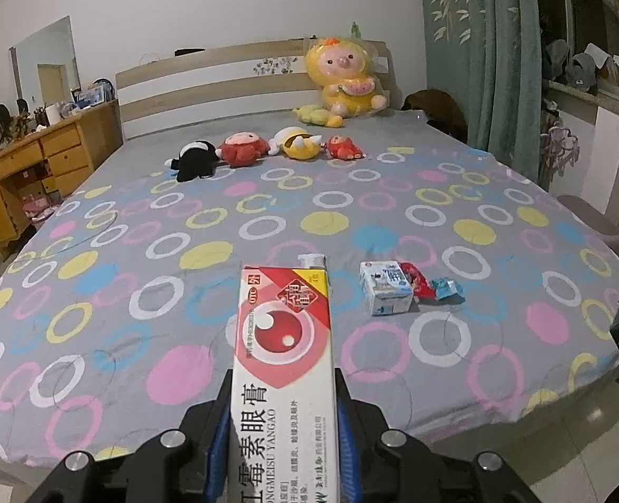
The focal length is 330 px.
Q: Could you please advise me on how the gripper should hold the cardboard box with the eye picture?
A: Hold it gently by its sides so that the thin cardboard isn't crushed.
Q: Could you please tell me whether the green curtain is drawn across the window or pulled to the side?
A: Pulled to the side
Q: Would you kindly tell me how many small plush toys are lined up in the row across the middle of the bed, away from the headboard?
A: There are four small plush toys in the row.
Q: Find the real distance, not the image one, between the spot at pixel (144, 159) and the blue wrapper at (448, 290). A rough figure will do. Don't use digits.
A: one hundred forty-three centimetres
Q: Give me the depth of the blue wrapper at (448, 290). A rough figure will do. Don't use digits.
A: forty-nine centimetres
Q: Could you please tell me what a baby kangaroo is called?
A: A baby kangaroo is called a joey.
